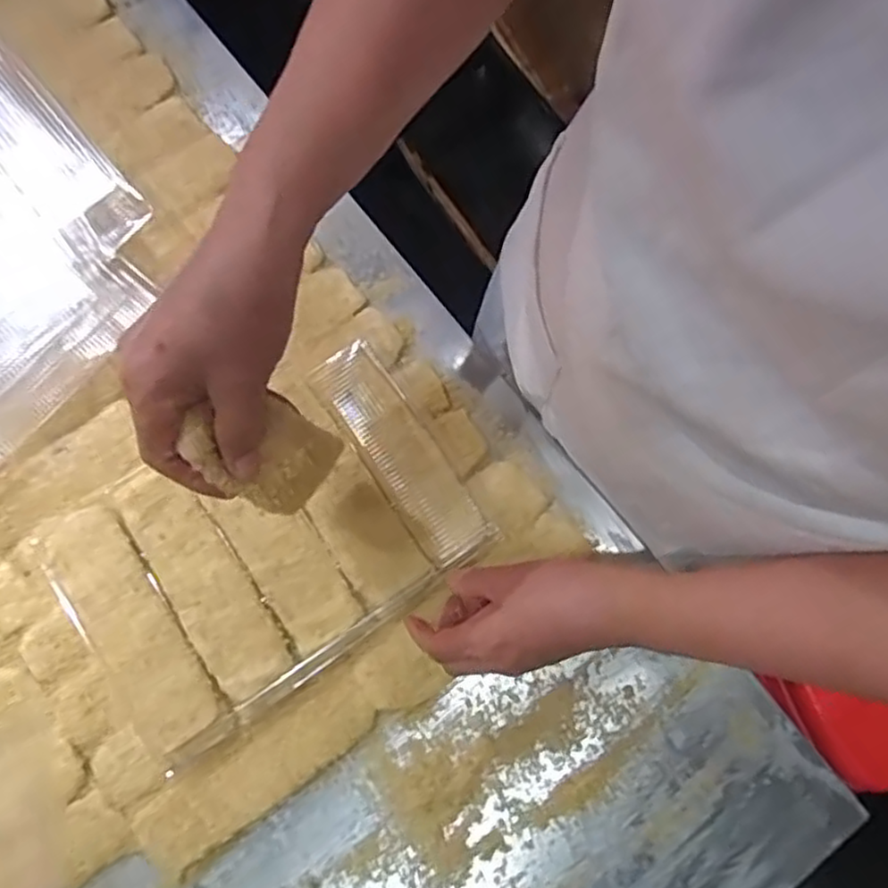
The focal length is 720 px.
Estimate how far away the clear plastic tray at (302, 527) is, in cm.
55.9
